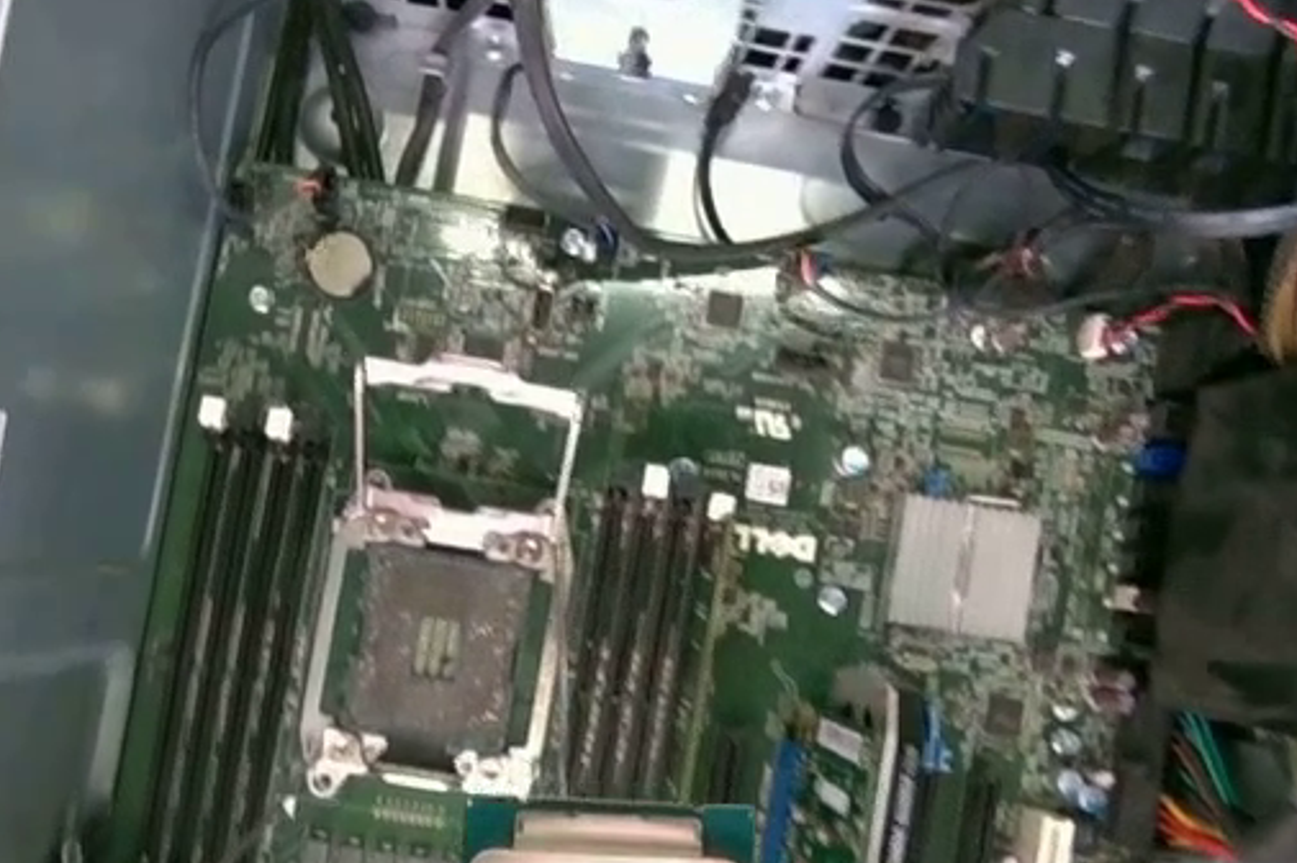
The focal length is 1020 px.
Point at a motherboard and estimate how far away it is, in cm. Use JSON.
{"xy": [540, 517], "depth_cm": 30.9}
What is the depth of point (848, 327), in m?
0.328
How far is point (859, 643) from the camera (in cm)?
32.4
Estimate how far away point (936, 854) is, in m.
0.319
